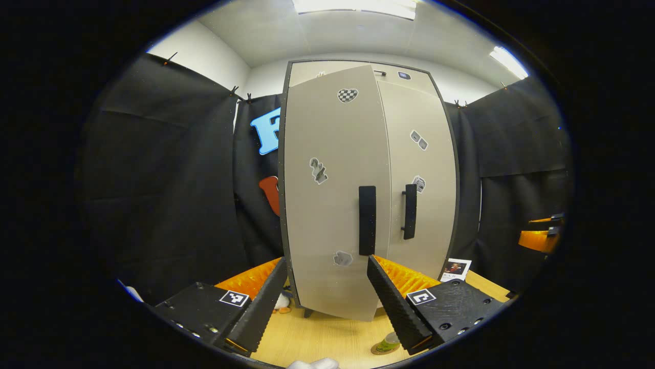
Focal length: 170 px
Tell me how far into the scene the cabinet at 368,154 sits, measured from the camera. 31.0 cm
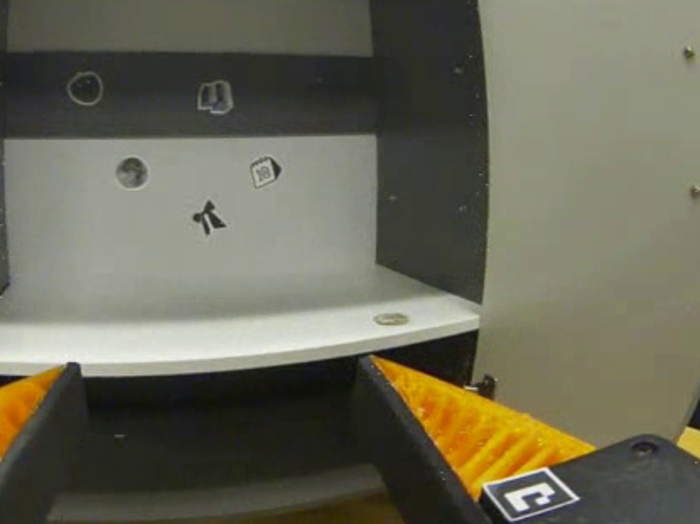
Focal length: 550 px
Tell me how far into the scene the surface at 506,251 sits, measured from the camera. 50.4 cm
